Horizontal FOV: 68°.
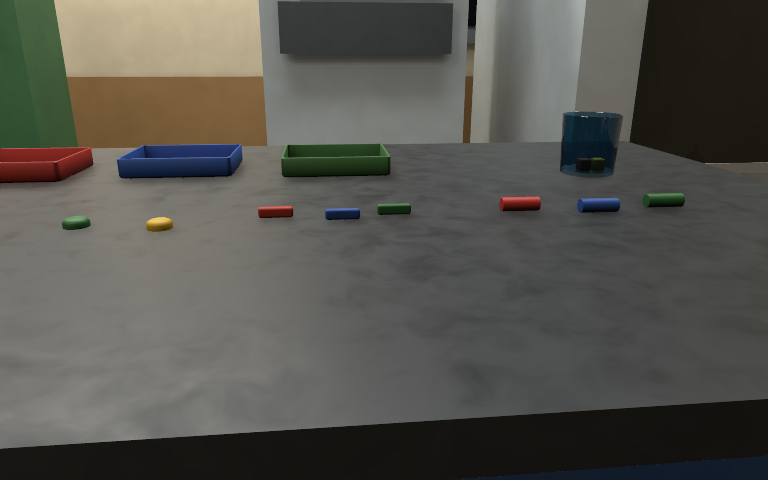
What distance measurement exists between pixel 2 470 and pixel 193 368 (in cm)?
13.4

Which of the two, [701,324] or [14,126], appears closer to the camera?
[701,324]

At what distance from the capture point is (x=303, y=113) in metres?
3.099

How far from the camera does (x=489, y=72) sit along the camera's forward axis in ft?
13.233

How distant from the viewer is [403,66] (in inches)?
121.22

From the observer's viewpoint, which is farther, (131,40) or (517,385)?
(131,40)

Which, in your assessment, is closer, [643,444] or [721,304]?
[643,444]

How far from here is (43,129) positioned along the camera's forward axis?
3280 mm

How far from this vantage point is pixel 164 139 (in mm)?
5387

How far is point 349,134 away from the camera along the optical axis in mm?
3161

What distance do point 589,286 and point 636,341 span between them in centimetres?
12.2

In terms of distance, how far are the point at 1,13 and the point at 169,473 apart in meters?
3.524

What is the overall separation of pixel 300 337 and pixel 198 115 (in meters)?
5.294

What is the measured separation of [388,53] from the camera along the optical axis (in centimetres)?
298.3

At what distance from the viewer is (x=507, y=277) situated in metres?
0.628

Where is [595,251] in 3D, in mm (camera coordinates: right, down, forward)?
(266, 14, 712)

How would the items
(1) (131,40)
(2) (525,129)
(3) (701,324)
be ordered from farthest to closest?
(1) (131,40)
(2) (525,129)
(3) (701,324)

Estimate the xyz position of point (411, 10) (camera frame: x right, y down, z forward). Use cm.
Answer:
(14.2, -118.6, 293.0)

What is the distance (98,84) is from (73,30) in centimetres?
48.9

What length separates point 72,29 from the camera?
5.042 m

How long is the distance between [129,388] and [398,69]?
2.870 m

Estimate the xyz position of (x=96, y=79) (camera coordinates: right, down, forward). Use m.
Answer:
(-2.618, -1.462, 5.162)

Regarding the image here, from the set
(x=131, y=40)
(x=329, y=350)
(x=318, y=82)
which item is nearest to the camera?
(x=329, y=350)
